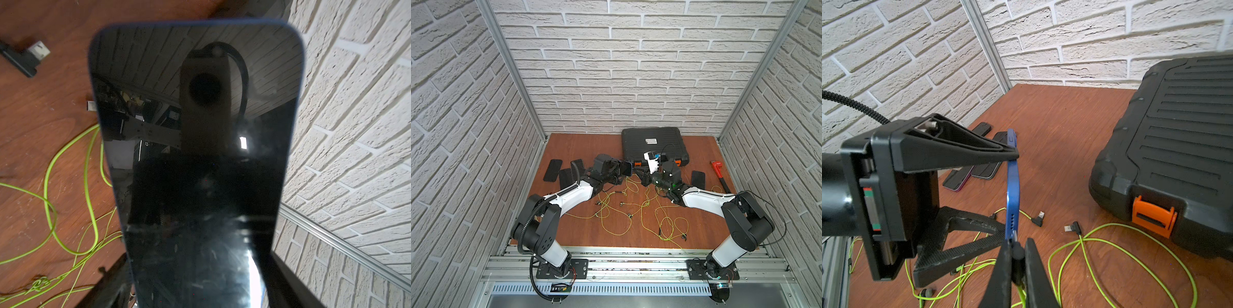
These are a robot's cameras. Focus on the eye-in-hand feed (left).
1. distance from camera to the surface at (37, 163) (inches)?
5.4 inches.
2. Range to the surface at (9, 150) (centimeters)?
11.8 centimeters.
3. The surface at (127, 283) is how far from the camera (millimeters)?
80 millimeters.
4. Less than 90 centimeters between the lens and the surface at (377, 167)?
Yes.
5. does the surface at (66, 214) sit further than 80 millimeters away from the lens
Yes.
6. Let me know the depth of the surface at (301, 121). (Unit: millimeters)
453 millimeters.
